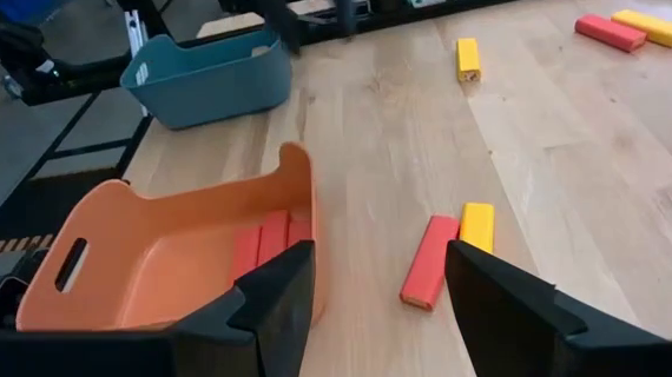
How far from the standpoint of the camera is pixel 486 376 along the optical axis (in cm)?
8.2

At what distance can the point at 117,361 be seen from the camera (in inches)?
1.36

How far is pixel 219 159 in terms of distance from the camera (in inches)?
17.93

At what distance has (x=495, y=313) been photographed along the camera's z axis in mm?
78

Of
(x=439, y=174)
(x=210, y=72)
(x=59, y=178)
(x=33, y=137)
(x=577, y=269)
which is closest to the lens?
(x=577, y=269)

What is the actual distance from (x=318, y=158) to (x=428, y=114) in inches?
5.19

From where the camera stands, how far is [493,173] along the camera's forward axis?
0.34 m

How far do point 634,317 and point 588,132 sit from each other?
18.3 cm

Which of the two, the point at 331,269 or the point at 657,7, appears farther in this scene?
the point at 657,7

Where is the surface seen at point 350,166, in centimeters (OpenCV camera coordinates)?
(1.6, -2.3, 39.4)

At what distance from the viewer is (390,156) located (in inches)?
15.38

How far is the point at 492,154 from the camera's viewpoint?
14.11 inches

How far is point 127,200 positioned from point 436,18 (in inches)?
19.38

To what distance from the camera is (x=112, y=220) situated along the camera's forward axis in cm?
34.2

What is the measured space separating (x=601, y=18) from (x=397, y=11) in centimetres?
26.9

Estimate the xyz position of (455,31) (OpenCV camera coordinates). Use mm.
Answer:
(171, -224, 534)

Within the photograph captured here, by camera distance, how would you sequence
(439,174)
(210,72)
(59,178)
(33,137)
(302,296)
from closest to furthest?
1. (302,296)
2. (439,174)
3. (210,72)
4. (59,178)
5. (33,137)

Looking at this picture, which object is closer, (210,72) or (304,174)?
(304,174)

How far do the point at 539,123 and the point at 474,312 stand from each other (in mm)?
346

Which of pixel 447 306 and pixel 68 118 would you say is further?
pixel 68 118

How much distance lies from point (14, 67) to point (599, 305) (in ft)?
2.77

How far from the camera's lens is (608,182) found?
30.7 cm

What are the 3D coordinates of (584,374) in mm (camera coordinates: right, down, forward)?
(36, 27, 54)
